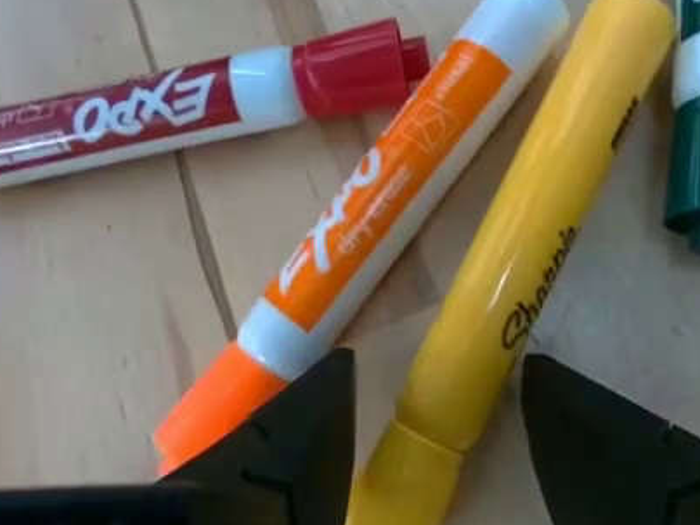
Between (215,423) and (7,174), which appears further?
(7,174)

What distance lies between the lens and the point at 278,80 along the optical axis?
0.385ft

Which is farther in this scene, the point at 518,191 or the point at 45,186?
the point at 45,186

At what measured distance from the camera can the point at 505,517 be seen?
0.335ft

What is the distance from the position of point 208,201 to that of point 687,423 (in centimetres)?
11.0

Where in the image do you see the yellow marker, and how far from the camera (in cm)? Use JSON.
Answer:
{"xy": [503, 300], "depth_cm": 9.7}

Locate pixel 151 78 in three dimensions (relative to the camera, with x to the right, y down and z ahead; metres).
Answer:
(-0.042, -0.040, 0.126)

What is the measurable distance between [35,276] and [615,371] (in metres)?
0.132

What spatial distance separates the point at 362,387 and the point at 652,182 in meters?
0.072

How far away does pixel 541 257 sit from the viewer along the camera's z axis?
9.8cm

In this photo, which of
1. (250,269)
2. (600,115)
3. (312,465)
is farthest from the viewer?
(250,269)

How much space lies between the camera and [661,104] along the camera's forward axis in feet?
0.370

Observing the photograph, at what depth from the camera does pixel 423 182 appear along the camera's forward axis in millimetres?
106

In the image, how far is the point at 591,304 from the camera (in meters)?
0.107

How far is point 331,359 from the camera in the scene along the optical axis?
0.099m

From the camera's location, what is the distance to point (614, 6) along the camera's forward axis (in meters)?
0.104

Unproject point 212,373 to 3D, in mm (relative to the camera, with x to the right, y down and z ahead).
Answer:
(-26, 21, 109)

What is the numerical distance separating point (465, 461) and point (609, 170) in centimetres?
6.6
